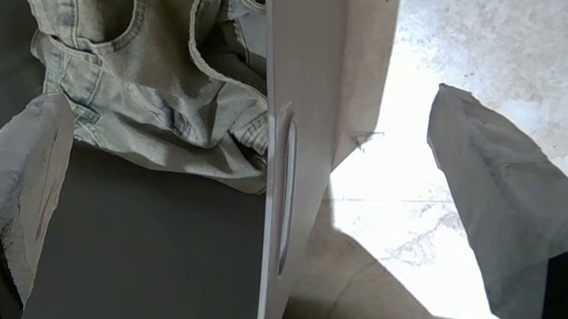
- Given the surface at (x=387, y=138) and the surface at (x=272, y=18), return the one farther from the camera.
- Probably the surface at (x=387, y=138).
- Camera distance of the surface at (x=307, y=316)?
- Approximately 591 mm.
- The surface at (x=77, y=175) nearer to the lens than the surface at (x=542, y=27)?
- No.
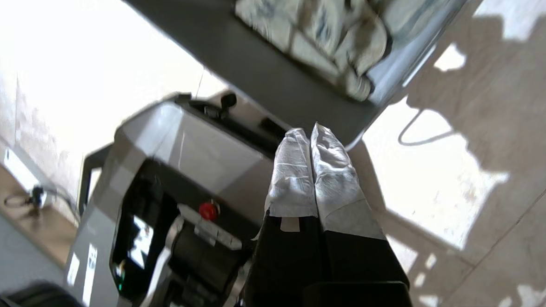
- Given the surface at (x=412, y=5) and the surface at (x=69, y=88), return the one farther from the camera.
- Probably the surface at (x=69, y=88).
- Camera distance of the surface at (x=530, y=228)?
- Approximately 480 mm.
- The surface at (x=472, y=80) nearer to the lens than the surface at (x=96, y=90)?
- Yes.
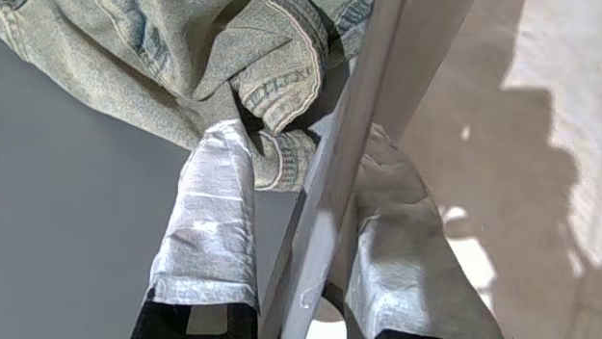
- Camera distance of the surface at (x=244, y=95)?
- Approximately 332 mm.
